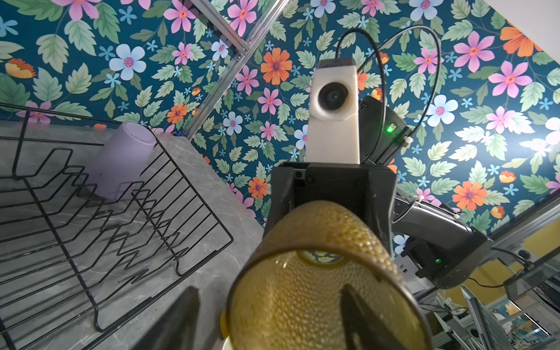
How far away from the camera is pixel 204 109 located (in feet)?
2.767

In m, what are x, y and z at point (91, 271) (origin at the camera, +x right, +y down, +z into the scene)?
(-0.300, 0.144, 0.314)

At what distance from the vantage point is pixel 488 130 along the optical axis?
2.134 feet

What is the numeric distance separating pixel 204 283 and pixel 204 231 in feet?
0.460

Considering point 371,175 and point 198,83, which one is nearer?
point 371,175

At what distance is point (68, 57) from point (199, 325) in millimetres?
559

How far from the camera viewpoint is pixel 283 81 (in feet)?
2.558

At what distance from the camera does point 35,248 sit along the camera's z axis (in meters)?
0.282

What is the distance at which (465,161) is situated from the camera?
67.4 cm

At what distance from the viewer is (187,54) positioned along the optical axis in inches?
24.27

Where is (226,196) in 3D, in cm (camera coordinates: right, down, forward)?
(-20.0, 7.6, 75.8)

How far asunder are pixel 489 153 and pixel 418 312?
0.835 metres

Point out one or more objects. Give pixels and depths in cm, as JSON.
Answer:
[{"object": "lilac tumbler", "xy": [124, 158], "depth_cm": 36.4}]

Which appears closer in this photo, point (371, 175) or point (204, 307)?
point (371, 175)

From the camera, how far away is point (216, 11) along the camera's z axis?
0.554 meters

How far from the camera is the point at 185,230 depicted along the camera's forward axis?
0.512m

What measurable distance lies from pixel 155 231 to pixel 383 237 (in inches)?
17.25

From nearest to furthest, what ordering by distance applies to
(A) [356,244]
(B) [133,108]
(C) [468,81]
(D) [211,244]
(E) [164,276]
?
(A) [356,244] → (E) [164,276] → (D) [211,244] → (B) [133,108] → (C) [468,81]
